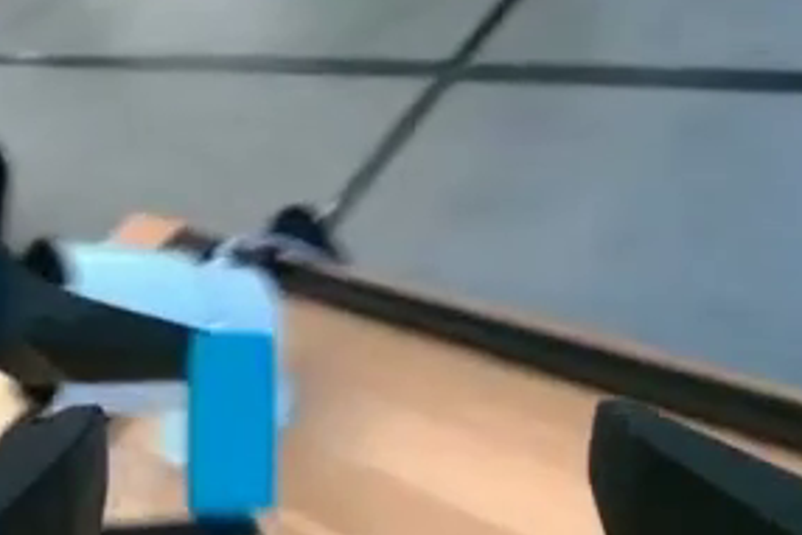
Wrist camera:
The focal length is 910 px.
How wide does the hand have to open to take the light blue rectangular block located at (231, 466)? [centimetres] To fit around the light blue rectangular block located at (231, 466), the fingers should spread 1.7 centimetres.
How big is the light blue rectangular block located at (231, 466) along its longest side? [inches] End to end, the light blue rectangular block located at (231, 466) spans about 1.4 inches.
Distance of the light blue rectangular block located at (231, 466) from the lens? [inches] The distance between the lens and the light blue rectangular block located at (231, 466) is 6.8 inches.
